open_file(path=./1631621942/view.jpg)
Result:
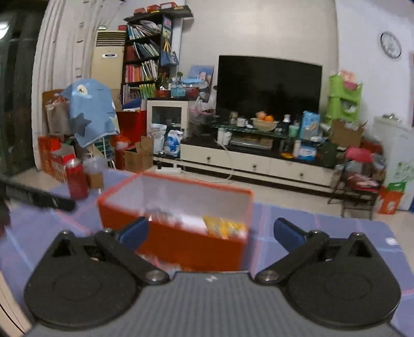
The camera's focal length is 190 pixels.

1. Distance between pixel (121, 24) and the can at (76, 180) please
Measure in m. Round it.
2.6 meters
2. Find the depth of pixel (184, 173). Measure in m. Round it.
1.7 meters
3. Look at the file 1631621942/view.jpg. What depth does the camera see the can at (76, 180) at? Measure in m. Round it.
0.5 meters
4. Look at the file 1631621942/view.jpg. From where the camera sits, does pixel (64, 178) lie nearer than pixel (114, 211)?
No
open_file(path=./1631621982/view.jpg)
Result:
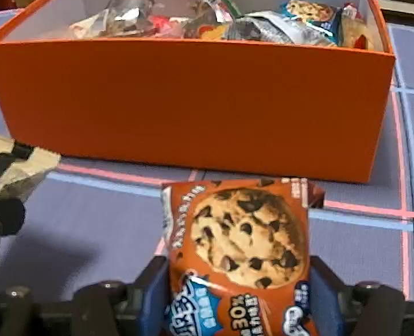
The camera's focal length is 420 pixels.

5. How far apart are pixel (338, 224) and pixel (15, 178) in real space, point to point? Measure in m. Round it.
0.2 meters
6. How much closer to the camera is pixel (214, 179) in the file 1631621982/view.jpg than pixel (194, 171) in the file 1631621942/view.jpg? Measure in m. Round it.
1.5 meters
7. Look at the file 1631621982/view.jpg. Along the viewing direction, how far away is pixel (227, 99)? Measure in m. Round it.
0.3 meters
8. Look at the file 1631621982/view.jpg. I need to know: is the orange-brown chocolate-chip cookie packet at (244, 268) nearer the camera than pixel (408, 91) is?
Yes
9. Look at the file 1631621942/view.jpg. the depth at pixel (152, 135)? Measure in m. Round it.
1.8 meters
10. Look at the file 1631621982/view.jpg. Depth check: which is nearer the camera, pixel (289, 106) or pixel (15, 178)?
Pixel (15, 178)
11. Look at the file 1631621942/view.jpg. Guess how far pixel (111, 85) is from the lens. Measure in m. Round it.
2.1 meters
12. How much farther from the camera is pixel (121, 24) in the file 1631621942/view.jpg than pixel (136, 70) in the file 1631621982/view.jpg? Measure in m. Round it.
1.6 meters
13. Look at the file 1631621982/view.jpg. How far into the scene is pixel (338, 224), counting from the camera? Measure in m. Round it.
0.3 meters
